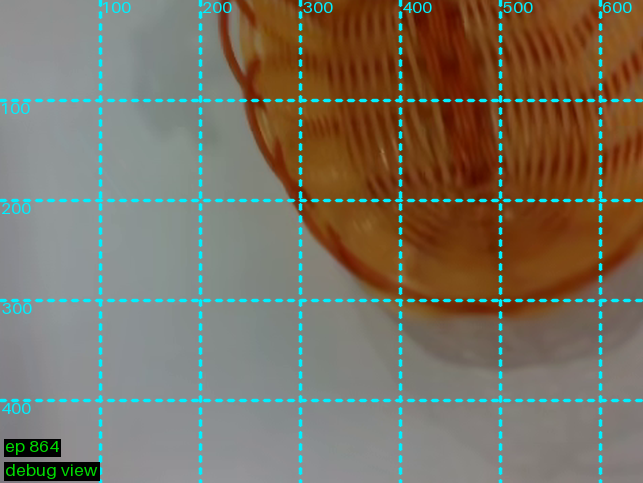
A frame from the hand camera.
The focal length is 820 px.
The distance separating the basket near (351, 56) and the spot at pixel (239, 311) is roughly 0.09 meters.
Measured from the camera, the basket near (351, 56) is 0.27 meters away.
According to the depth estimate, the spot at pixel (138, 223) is 0.29 meters from the camera.
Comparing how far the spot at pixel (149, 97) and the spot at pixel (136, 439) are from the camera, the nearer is the spot at pixel (136, 439).
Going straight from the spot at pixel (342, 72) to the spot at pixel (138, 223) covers 0.09 meters.
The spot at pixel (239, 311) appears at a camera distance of 0.27 meters.
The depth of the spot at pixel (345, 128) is 0.26 meters.
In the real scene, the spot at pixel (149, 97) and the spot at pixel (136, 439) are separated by 0.13 meters, point to point.
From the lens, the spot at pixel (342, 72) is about 0.27 meters away.
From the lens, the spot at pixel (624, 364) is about 0.25 meters away.
